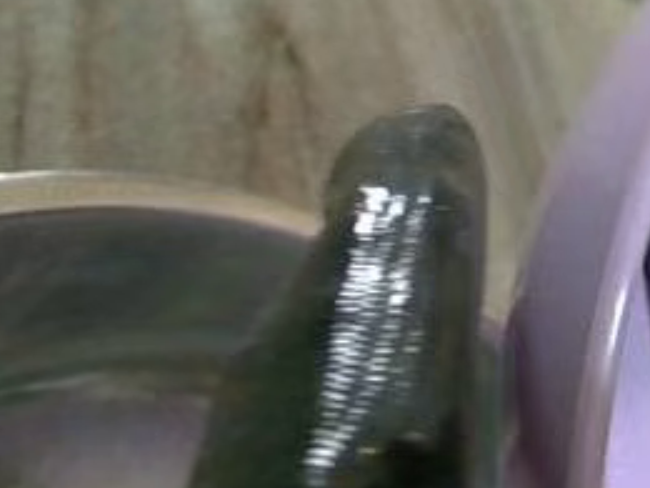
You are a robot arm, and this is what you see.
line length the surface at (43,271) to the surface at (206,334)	24 millimetres
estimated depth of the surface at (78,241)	120 millimetres
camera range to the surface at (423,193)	77 millimetres
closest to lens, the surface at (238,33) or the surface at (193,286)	the surface at (193,286)
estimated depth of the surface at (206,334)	137 millimetres
